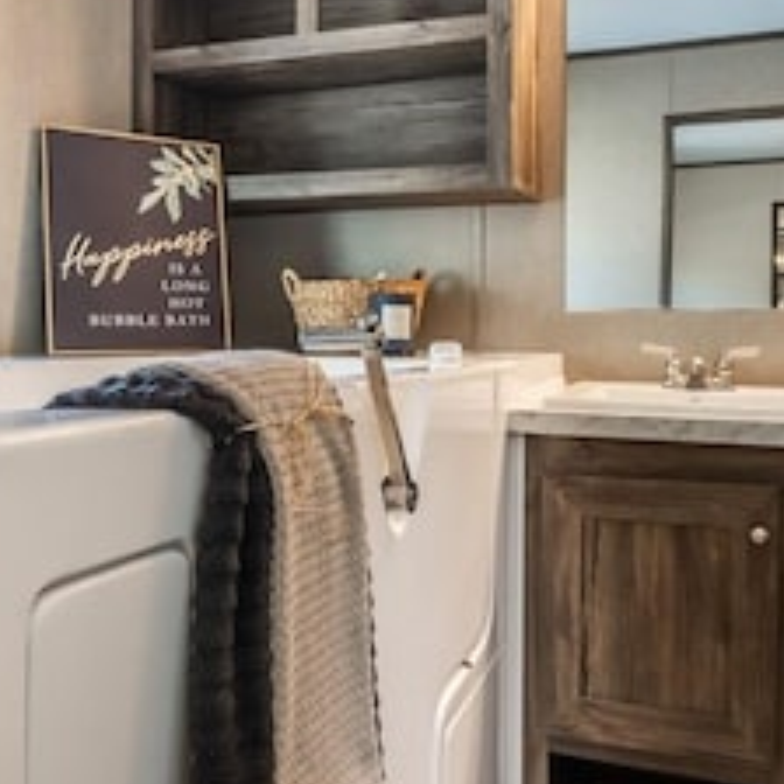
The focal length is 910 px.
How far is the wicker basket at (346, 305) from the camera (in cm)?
210.4
